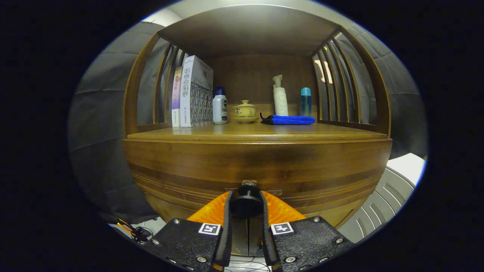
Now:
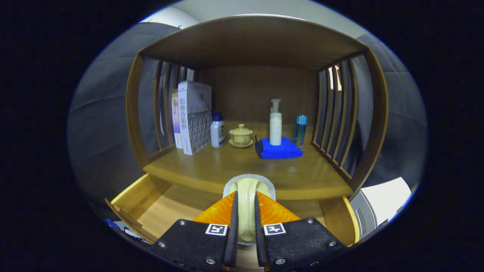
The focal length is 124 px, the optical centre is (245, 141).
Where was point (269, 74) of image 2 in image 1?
[267, 60]
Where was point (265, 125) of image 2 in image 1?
[268, 105]
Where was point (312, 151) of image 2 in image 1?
[322, 124]
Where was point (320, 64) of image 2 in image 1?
[310, 48]
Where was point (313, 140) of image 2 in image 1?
[319, 118]
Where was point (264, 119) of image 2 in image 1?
[266, 100]
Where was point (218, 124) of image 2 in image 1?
[221, 97]
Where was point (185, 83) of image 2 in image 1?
[192, 56]
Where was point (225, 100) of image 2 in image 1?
[226, 84]
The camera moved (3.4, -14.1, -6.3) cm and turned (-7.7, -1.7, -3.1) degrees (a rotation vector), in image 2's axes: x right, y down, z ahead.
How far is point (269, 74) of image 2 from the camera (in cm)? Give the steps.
In image 1: (267, 60)
Lens distortion: too large to triangulate
Depth by eye ≈ 42.9 cm
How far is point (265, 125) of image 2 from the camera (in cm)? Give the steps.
In image 1: (268, 105)
Lens distortion: too large to triangulate
Depth by eye ≈ 50.7 cm
